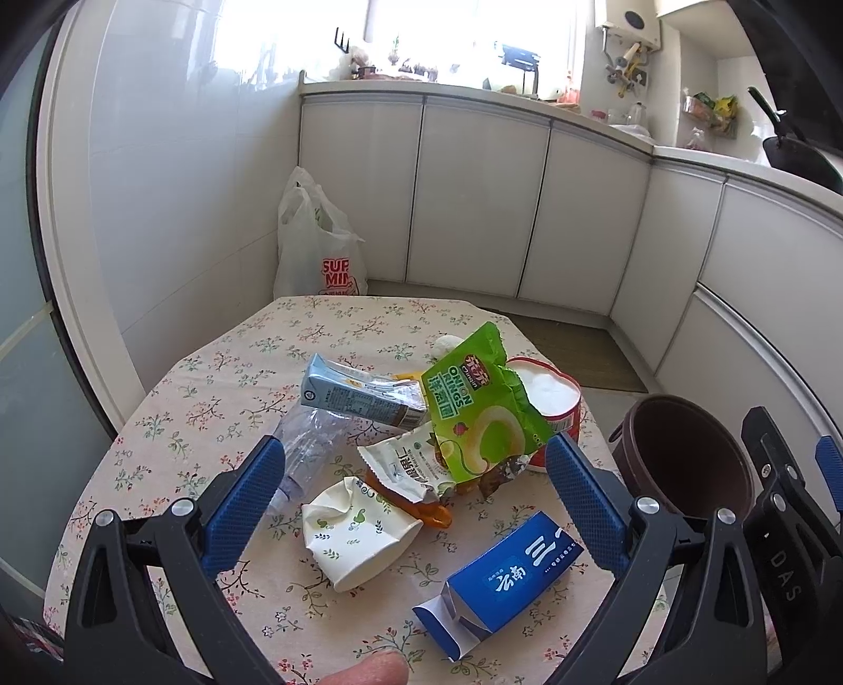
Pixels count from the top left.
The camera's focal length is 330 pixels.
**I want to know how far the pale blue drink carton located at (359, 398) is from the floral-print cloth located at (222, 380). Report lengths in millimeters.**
About 226 millimeters.

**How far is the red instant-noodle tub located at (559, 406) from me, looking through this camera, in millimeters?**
Estimated at 277 millimeters.

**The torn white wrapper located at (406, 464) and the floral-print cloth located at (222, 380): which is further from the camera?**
Farther: the floral-print cloth

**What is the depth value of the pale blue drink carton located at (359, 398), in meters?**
Around 0.293 meters.

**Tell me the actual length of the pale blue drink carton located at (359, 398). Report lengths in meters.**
Best guess, 0.121 meters.

